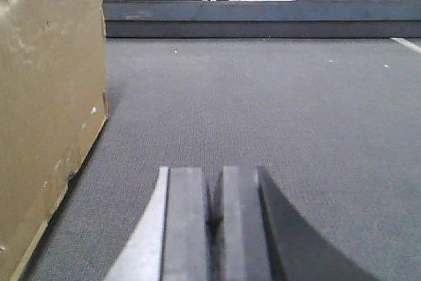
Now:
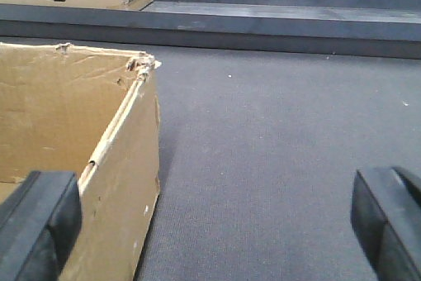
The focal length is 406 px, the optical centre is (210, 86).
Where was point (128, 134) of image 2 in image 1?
[75, 1]
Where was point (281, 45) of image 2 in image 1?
[222, 32]
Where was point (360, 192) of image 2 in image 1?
on the gripper
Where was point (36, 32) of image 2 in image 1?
out of view
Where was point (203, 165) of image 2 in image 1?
[150, 101]
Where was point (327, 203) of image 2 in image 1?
[263, 115]
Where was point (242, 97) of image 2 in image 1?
[187, 63]
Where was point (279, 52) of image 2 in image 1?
[221, 38]
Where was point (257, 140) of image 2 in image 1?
[201, 85]
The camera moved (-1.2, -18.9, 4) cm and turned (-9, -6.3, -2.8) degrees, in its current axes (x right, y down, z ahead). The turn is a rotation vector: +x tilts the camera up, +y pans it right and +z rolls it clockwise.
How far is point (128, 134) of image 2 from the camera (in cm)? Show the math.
In image 1: (75, 1)
Lens distortion: small
Corrected for the turn = (75, 1) rotated by (9, 6.3, 2.8) degrees = (124, -70)
Parallax in y = -70 − 134 = -204 px
Pixels from centre = -70 − 86 = -156 px
Depth = (focal length × move down − pixels from centre × move ahead) / parallax = (406 × (-18.9) − (-156) × 4) / (-204) = (-7673.4 − (-624)) / (-204) = -7049.4 / (-204) = 34.6 cm
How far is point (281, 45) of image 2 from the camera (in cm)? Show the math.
In image 1: (222, 32)
Lens distortion: small
Corrected for the turn = (222, 32) rotated by (9, 6.3, 2.8) degrees = (273, -34)
Parallax in y = -34 − 45 = -79 px
Pixels from centre = -34 − 86 = -120 px
Depth = (focal length × move down − pixels from centre × move ahead) / parallax = (406 × (-18.9) − (-120) × 4) / (-79) = (-7673.4 − (-480)) / (-79) = -7193.4 / (-79) = 91.1 cm
